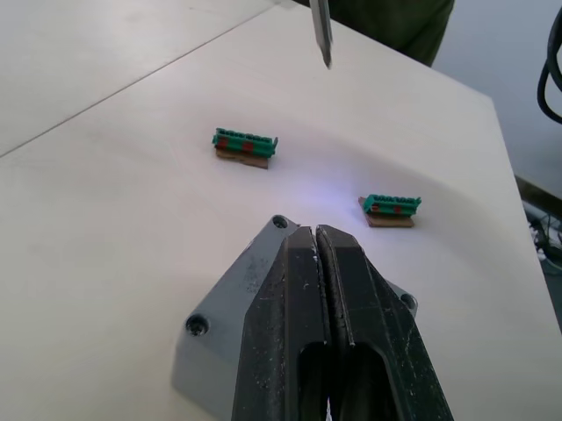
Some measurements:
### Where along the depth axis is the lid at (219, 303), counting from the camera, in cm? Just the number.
12.4

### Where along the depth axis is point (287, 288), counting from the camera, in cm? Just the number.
6.6

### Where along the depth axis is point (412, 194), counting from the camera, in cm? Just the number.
32.0

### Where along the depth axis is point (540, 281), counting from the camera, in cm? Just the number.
29.7

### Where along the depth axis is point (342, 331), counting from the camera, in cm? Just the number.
6.0

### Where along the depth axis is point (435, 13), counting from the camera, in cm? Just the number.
64.0

